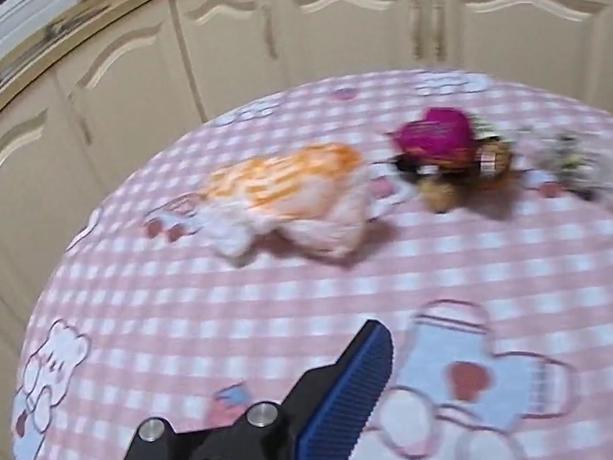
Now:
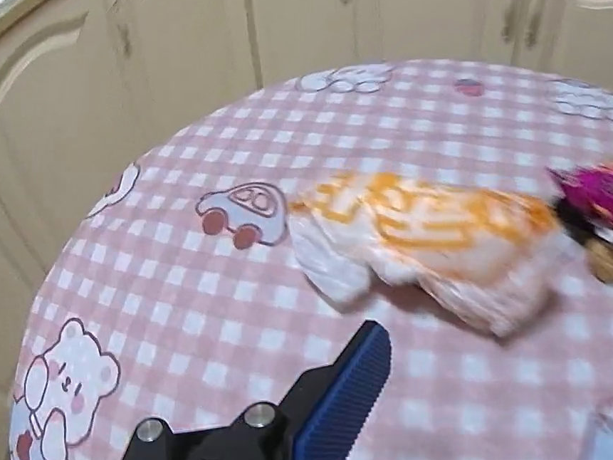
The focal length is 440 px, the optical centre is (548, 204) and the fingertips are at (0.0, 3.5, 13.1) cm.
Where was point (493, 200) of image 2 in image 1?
[312, 150]
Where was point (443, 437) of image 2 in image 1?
[297, 342]
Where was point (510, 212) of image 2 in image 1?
[323, 156]
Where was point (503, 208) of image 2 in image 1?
[319, 154]
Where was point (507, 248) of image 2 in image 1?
[326, 183]
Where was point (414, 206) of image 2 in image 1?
[270, 173]
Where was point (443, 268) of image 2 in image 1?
[288, 211]
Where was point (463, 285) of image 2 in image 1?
[304, 221]
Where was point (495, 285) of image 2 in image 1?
[326, 217]
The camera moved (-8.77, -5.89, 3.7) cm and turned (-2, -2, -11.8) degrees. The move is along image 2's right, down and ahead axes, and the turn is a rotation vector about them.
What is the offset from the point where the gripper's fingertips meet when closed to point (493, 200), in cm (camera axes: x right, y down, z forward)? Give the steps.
In image 1: (312, 150)
Lens distortion: too large to triangulate
Depth ~ 17.8 cm
Right of the camera = (x - centre x) * depth / focal length = (493 - 548) * 17.8 / 440 = -2.2 cm
Down from the camera = (y - centre y) * depth / focal length = (200 - 204) * 17.8 / 440 = -0.2 cm
Offset = (right, down, depth) - fingertips = (-2.2, -0.2, 17.8) - (0.0, 3.5, 13.1) = (-2.2, -3.7, 4.7) cm
Would closing now pinch that exact spot? no
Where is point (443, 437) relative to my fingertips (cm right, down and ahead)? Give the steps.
In image 1: (297, 342)
Lens distortion: too large to triangulate
Depth ~ 15.7 cm
Right of the camera ~ -4.3 cm
Down from the camera ~ 9.5 cm
Offset = (right, down, depth) - fingertips = (-4.3, 9.5, 15.7) - (0.0, 3.5, 13.1) = (-4.3, 6.0, 2.6) cm
Would closing now pinch that exact spot? no
